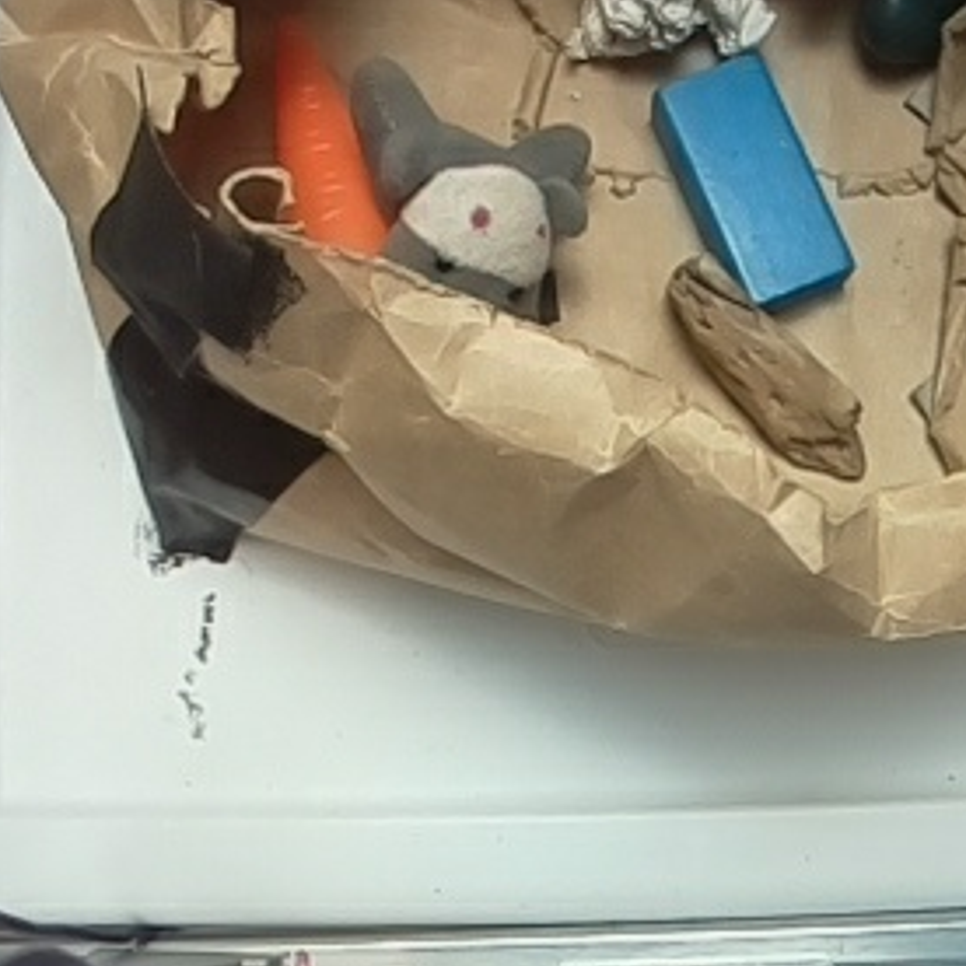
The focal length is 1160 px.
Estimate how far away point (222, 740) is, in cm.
29.3
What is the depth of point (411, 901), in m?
0.288
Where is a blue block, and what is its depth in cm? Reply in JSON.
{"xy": [733, 148], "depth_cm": 28.4}
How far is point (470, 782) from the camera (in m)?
0.290
